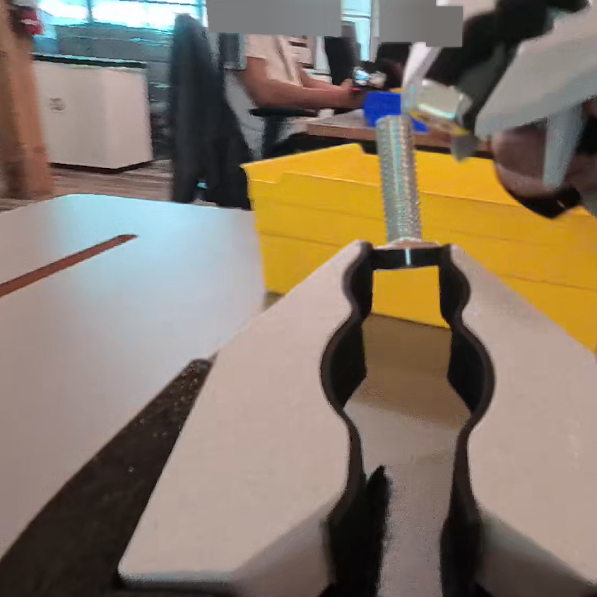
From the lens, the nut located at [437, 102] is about 6 in away.
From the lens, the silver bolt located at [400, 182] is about 5 in away.
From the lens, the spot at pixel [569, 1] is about 8 in away.
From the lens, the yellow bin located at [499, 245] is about 14 in away.
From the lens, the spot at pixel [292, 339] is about 4 in away.
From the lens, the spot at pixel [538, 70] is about 6 in away.
